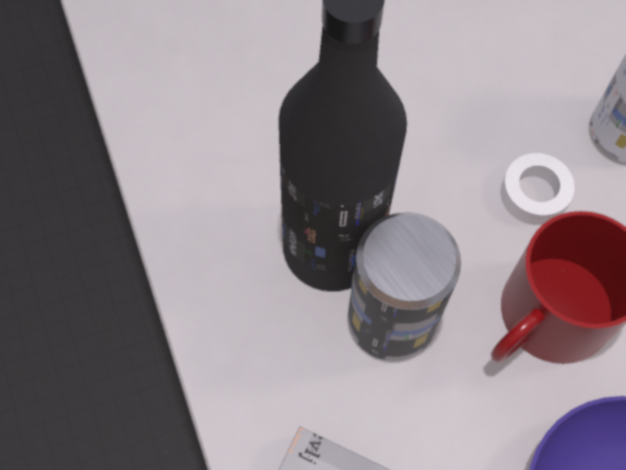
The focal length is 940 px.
Query: Is the bottle @ (338, 148) more remote from the camera than the mug @ (571, 285)?
Result: No.
Query: The can @ (401, 285) — depth?
Result: 57.9 centimeters.
Query: Give the depth of pixel (358, 57) relative to the camera.
Result: 46.8 centimeters.
Query: Does the camera see pixel (586, 446) at a greater distance than pixel (386, 1)?
Result: No.
Query: Distance of the can @ (401, 285) relative to pixel (492, 265)?
Result: 16.1 centimeters.
Query: How far from pixel (358, 57) is the mug @ (571, 285)?
Result: 32.1 centimeters.
